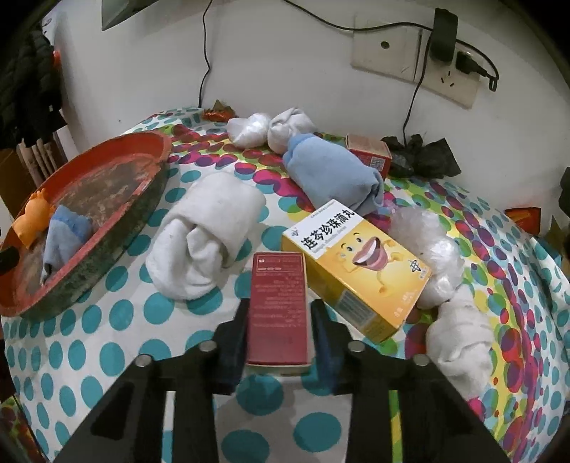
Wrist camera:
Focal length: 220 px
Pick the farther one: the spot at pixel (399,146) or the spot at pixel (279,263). The spot at pixel (399,146), it's more distant.
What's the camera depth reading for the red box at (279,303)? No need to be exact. The camera is 10 cm from the red box at (279,303).
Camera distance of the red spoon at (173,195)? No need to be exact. I'd need a view that shows the red spoon, and this one doesn't.
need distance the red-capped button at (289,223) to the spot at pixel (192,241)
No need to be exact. I can't spot any red-capped button.
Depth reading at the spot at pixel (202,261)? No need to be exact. 12 cm or so.
